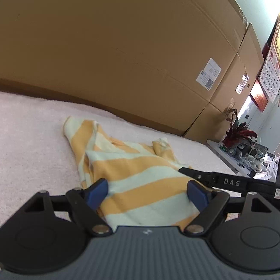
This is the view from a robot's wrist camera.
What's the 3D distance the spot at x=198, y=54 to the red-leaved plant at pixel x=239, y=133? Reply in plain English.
Straight line: 0.394 m.
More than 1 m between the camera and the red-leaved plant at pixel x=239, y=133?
No
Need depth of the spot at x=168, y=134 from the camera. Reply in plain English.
It's 0.486 m away.
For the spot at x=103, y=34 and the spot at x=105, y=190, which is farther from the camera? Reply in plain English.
The spot at x=103, y=34, by depth.
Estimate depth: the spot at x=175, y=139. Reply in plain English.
Maybe 0.466 m.
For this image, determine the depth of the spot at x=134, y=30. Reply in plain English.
Maybe 0.286 m.
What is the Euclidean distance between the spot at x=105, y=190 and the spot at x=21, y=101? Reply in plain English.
I'd say 0.249 m.
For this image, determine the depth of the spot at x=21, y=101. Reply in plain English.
Estimated at 0.236 m.
